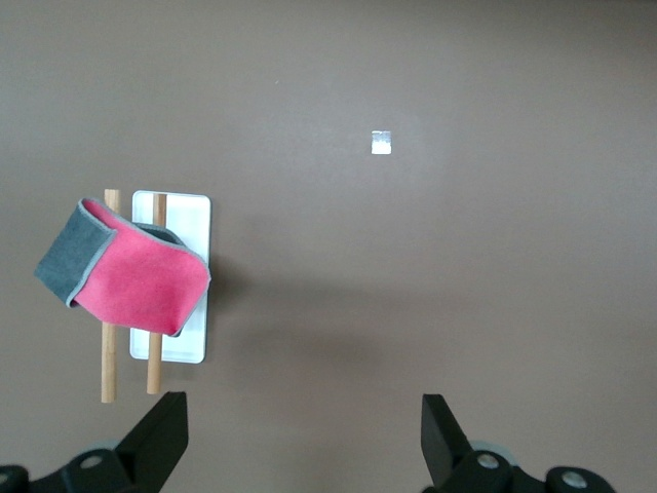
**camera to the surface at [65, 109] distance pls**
53.3 centimetres.

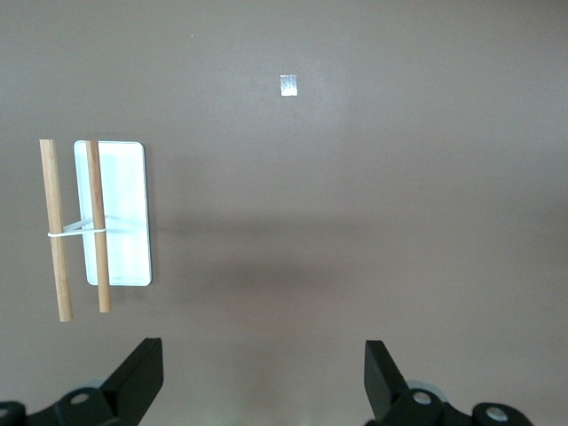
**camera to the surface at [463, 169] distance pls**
56.4 centimetres.

